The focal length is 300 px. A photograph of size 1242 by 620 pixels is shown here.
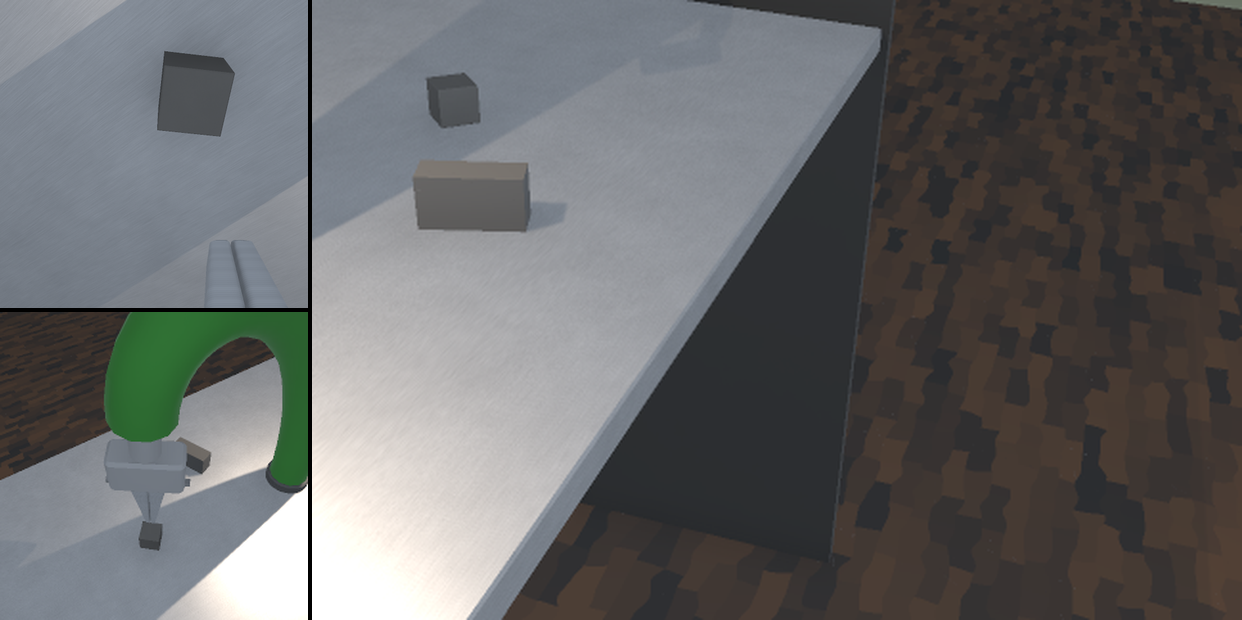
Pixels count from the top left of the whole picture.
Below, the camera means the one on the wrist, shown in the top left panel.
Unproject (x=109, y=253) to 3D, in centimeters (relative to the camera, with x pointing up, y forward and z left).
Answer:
(-9.2, 28.1, 4.1)

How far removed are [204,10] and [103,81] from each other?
3.02 inches

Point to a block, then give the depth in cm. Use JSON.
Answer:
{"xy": [194, 93], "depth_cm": 16.2}

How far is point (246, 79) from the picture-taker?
0.639ft

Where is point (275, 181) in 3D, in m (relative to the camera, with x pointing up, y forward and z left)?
(-0.022, 0.234, -0.096)

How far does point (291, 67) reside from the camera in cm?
19.0

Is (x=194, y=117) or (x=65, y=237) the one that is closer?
(x=194, y=117)

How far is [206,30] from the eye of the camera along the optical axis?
181 millimetres

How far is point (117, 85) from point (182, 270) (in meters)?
0.188

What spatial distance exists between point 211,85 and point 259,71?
5.2 centimetres

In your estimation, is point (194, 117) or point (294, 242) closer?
point (194, 117)

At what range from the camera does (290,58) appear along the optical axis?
187 mm

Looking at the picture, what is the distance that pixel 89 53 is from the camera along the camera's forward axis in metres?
0.190

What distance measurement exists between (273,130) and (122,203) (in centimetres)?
13.1

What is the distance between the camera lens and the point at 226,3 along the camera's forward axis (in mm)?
173

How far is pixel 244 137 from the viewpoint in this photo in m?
0.216

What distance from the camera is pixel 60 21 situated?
18.1 centimetres
